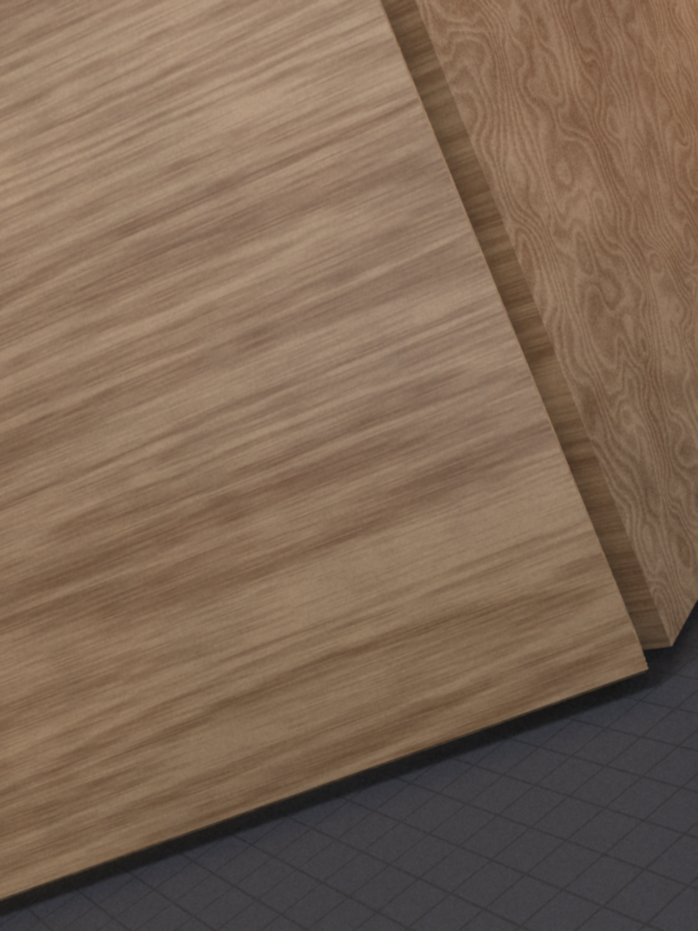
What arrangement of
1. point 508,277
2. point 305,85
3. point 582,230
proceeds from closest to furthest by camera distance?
point 305,85
point 508,277
point 582,230

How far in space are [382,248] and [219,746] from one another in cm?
10.7

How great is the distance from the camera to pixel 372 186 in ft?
0.83

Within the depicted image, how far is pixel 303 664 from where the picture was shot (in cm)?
28.0

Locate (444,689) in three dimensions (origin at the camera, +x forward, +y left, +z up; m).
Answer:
(0.280, -0.019, -0.045)

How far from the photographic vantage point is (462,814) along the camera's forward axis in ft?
0.86

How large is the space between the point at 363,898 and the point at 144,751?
6.2 cm

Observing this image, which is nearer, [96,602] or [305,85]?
[305,85]

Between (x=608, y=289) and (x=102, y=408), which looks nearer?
(x=102, y=408)

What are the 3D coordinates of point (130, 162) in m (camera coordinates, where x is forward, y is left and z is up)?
(0.254, 0.040, 0.055)

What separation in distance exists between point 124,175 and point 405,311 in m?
0.06

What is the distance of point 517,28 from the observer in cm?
28.7

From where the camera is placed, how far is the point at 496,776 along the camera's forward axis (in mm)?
270

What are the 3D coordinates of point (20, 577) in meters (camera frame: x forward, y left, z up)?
(0.279, 0.065, -0.022)

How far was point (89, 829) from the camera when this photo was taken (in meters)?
0.29

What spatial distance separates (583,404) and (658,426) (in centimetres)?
3.5

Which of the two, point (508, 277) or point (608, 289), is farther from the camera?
point (608, 289)

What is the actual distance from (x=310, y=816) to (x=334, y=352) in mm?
96

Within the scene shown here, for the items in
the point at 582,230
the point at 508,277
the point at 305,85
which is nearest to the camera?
the point at 305,85

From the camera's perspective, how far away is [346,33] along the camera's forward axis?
0.803 feet

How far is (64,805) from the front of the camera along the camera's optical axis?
29.3 cm

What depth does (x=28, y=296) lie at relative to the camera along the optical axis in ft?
0.86
